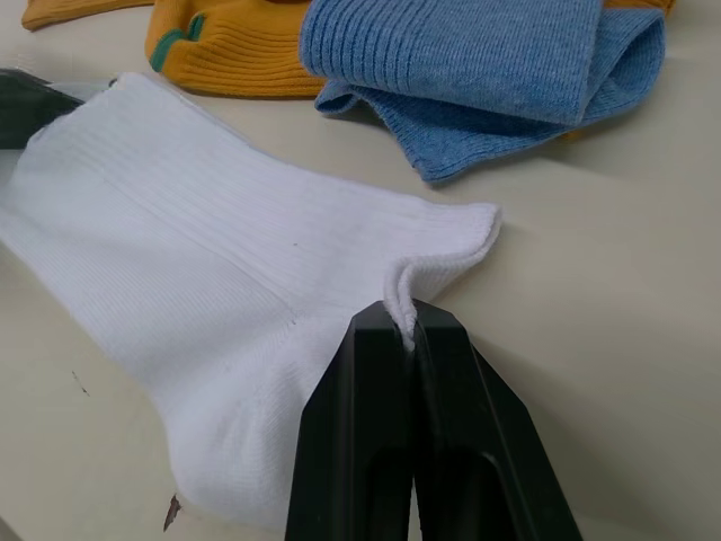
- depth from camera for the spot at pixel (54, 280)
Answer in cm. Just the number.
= 14.4
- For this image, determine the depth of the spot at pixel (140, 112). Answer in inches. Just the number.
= 6.7
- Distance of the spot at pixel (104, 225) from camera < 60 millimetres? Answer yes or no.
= No
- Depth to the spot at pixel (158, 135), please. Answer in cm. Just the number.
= 16.5
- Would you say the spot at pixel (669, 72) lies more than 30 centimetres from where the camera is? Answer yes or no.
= No
